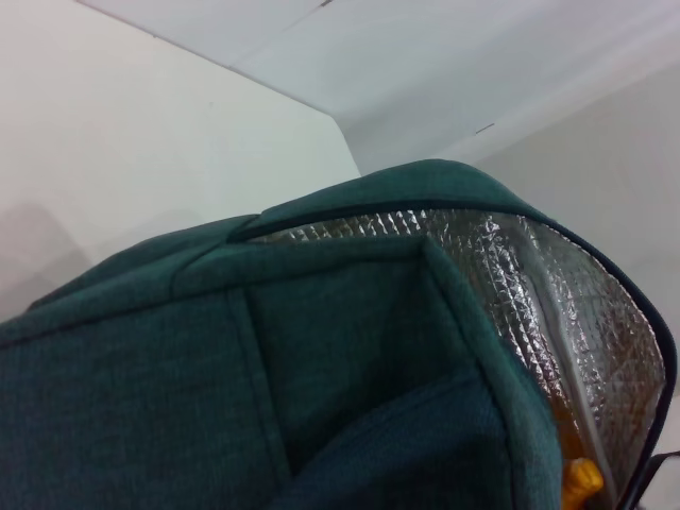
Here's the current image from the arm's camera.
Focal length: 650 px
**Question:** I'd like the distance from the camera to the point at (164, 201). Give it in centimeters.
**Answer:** 37.4 centimeters.

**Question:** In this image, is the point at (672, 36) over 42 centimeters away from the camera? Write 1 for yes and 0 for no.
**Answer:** 1

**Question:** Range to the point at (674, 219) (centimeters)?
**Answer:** 128.2 centimeters.

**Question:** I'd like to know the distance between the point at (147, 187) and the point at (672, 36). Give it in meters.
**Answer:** 0.983 meters.

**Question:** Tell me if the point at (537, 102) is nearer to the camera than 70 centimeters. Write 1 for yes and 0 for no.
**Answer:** 0

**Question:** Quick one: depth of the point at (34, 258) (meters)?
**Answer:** 0.270 meters.

